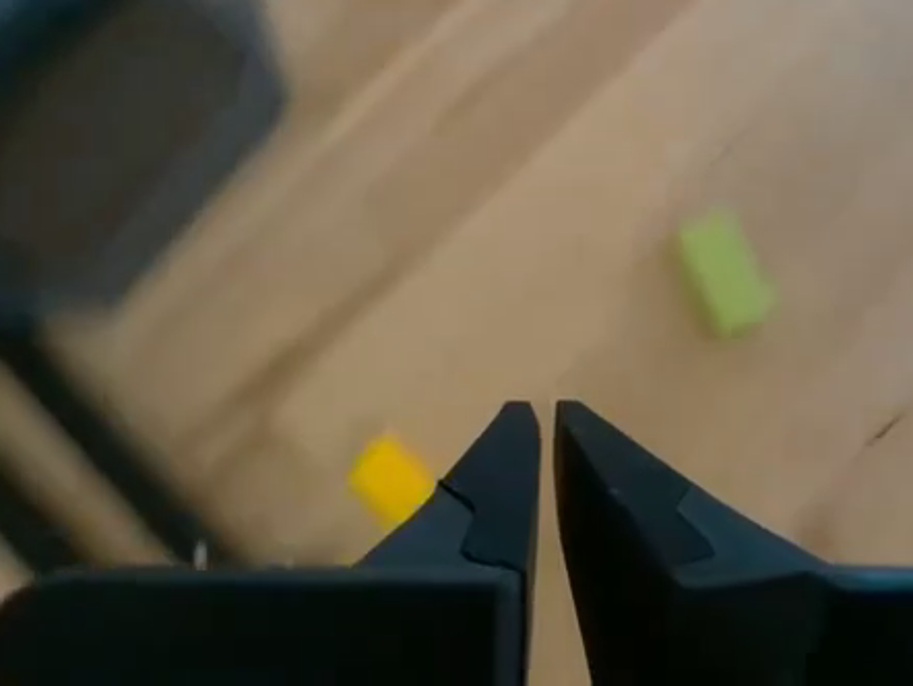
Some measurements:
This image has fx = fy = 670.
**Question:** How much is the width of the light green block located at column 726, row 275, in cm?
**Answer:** Around 3.7 centimetres across.

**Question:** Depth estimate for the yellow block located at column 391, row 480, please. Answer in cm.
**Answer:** Its depth is about 34.0 centimetres.

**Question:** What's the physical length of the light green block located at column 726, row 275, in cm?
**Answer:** Best guess, 6.3 centimetres.

